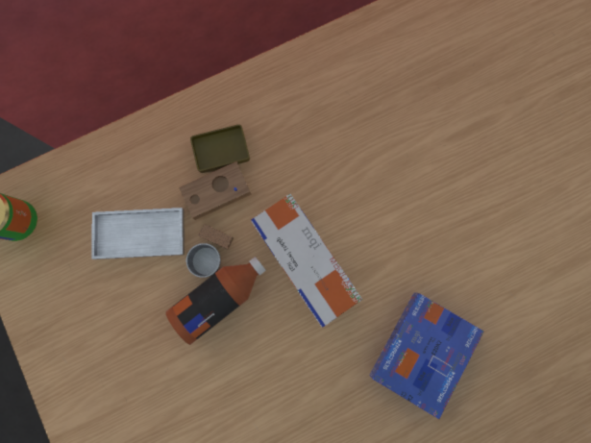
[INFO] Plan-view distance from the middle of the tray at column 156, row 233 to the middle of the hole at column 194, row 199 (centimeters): 12
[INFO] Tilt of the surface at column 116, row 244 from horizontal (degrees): 0
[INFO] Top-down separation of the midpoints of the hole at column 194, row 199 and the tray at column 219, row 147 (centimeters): 10
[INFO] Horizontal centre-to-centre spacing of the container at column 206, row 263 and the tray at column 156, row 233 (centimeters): 13
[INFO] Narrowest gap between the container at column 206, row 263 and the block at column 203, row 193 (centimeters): 5
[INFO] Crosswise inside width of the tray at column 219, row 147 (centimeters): 6
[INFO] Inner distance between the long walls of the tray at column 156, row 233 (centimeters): 7
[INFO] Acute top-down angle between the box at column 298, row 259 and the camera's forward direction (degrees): 39
